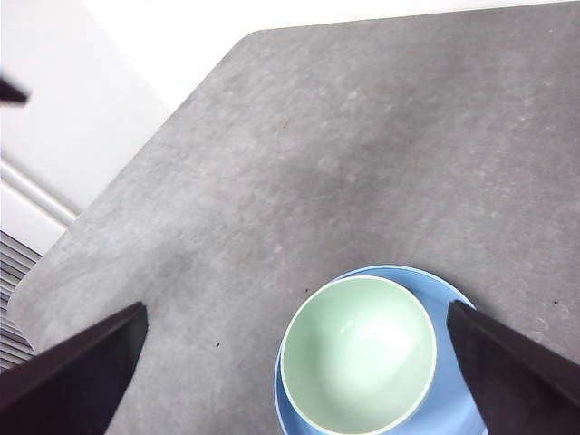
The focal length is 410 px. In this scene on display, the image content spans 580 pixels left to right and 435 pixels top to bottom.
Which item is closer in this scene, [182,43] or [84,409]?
[84,409]

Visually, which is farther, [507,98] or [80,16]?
[80,16]

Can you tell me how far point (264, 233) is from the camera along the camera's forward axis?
0.55m

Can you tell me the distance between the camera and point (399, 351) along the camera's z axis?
15.10 inches

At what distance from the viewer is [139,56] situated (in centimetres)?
131.7

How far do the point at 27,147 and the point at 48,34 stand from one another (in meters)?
0.34

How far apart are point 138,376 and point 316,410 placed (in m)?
0.26

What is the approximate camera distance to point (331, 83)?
706 millimetres

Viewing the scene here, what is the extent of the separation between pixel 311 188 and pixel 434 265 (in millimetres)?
210

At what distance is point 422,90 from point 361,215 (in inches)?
8.97

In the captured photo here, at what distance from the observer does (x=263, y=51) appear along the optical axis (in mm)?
897

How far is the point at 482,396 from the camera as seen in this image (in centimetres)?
10.4

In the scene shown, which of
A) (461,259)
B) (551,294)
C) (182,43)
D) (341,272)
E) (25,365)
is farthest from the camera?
(182,43)

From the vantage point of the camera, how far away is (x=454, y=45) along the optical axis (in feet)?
2.05

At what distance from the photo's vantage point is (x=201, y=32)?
3.545 feet

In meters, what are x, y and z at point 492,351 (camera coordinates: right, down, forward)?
(0.046, 0.032, 0.097)

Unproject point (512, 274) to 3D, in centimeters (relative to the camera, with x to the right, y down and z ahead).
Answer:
(20.1, 5.4, 38.3)
